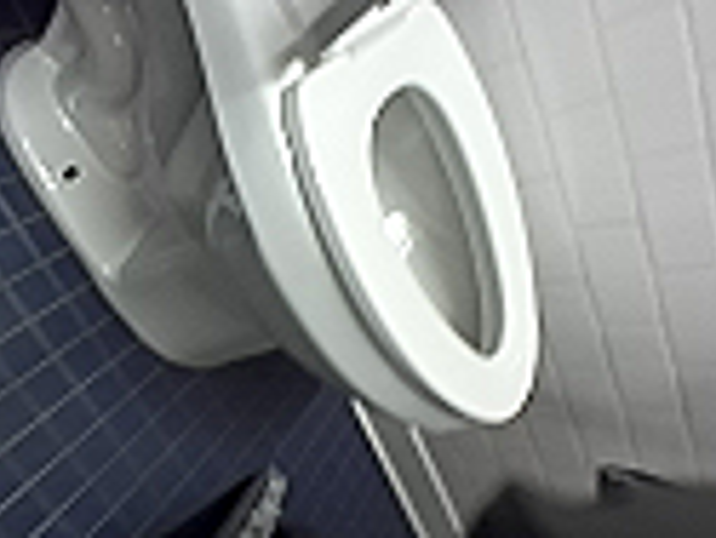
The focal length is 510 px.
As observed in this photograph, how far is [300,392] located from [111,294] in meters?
0.415

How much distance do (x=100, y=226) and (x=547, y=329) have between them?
65.5cm

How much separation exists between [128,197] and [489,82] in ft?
1.637

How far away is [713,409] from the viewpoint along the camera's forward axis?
0.717 metres

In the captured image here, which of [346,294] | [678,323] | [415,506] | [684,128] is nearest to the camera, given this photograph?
[346,294]

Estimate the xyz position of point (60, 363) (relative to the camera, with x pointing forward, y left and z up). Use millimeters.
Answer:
(619, 370, -118)

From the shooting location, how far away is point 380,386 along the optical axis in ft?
1.441

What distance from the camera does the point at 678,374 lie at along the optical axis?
28.26 inches

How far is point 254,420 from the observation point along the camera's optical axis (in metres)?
0.856

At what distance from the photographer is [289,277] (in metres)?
0.387

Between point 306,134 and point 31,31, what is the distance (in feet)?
1.749

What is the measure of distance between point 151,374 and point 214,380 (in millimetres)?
112

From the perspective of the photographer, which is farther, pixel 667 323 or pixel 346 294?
pixel 667 323

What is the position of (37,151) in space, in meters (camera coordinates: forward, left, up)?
(0.614, 0.393, 0.144)

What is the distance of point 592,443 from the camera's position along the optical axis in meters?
0.850

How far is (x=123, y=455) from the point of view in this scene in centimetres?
66.4

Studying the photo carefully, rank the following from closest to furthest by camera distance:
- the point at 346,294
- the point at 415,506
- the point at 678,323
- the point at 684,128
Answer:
1. the point at 346,294
2. the point at 684,128
3. the point at 678,323
4. the point at 415,506

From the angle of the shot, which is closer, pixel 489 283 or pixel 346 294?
pixel 346 294

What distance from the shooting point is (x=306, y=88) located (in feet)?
1.207

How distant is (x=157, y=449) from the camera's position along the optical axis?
705mm

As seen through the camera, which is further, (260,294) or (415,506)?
(415,506)

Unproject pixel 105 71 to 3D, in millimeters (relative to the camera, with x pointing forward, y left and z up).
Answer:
(618, 307, 241)

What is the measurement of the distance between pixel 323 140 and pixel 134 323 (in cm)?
45.5
